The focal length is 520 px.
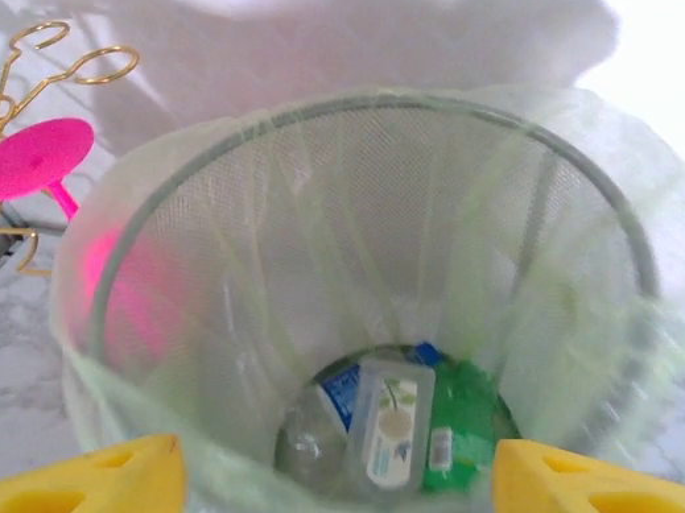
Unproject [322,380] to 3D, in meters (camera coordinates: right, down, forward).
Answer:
(-0.019, 0.118, 0.491)

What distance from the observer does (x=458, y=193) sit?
35.2 centimetres

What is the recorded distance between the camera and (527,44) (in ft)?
1.159

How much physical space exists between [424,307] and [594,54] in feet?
0.769

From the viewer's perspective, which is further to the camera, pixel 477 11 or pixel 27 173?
pixel 477 11

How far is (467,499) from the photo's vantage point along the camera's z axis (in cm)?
16.8

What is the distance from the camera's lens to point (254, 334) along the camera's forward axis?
40.3cm

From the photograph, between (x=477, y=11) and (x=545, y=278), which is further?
(x=477, y=11)

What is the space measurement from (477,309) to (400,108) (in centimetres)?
17.5

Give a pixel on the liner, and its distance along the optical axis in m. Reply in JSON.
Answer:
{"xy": [660, 247], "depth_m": 0.217}

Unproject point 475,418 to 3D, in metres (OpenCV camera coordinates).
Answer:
(0.110, 0.134, 0.427)

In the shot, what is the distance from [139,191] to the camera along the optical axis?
29.2 cm

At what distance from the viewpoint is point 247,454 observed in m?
0.390

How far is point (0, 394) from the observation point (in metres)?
0.567

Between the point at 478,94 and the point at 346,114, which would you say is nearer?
the point at 478,94

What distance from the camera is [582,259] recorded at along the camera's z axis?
0.273 m

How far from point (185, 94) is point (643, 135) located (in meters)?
0.382

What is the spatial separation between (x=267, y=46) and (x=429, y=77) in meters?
0.131
